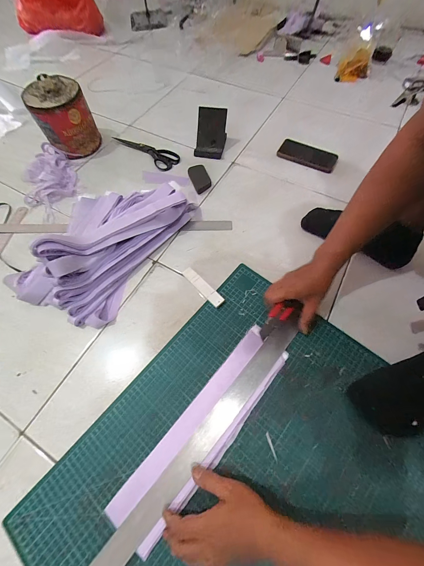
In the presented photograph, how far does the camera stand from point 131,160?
0.688 meters

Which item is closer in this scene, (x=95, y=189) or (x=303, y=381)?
(x=303, y=381)

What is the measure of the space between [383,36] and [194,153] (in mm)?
907

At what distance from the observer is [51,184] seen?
63.4 centimetres

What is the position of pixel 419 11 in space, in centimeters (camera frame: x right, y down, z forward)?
(76.9, -100.7, 85.5)

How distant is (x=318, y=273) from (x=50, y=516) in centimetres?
57.3

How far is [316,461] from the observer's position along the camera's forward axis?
37.3cm

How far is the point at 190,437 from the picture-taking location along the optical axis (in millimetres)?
384

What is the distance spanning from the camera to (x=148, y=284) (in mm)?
523

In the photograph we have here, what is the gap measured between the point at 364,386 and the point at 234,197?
1.709 ft

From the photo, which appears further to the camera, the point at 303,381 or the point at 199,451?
the point at 303,381

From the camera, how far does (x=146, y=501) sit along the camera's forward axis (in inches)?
13.84

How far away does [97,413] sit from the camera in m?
0.411

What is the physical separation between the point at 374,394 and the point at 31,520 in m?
0.587

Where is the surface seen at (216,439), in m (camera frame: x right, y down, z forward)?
(0.007, 0.260, 0.384)

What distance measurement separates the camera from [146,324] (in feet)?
1.582

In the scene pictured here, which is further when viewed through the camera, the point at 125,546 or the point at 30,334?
the point at 30,334

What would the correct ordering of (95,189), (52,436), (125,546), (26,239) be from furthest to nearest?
1. (95,189)
2. (26,239)
3. (52,436)
4. (125,546)

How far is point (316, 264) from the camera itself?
41.0 centimetres

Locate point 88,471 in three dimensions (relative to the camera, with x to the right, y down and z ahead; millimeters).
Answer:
(-200, 305, 374)

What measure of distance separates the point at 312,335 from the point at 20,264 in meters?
0.674

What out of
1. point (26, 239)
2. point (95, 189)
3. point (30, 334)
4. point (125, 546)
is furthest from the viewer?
point (95, 189)

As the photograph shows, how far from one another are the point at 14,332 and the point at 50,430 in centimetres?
21.2
